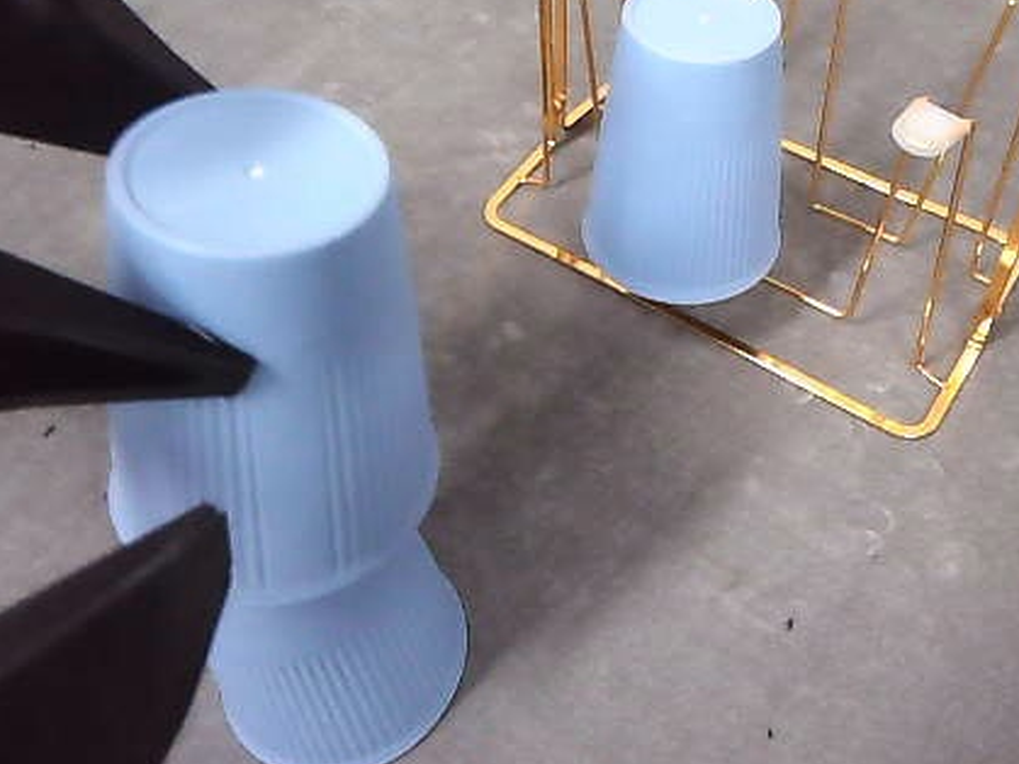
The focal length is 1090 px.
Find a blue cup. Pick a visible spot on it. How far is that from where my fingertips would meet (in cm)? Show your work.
Where the fingertips would meet: pixel (640, 537), depth ≈ 12.3 cm
Blue cup: pixel (679, 227), depth ≈ 41.1 cm
Ahead = object depth - fingertip depth = 41.1 - 12.3 = 28.8 cm
Right of the fingertips ≈ 1.7 cm
Down from the fingertips ≈ -4.7 cm
Distance = sqrt(ahead^2 + right^2 + down^2) = sqrt(28.8^2 + 1.7^2 + (-4.7)^2) = 29.2 cm
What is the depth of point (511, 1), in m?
0.638
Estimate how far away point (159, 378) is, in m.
0.215
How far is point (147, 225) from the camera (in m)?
0.217
